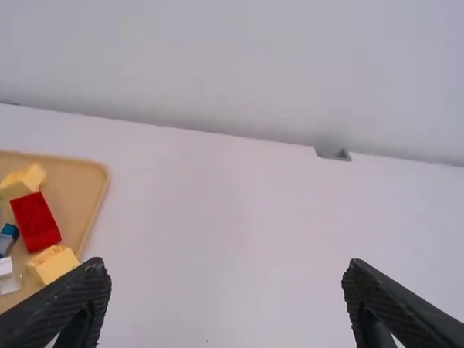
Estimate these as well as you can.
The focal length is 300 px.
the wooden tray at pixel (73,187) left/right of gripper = left
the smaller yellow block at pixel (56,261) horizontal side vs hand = left
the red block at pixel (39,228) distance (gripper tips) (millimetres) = 288
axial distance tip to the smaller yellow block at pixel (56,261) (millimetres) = 136
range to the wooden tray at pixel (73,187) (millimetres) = 384
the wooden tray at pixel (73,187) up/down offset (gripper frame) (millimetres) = down 122
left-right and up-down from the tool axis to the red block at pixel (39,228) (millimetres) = left 190, down 121
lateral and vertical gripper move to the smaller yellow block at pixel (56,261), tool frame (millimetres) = left 152, down 125
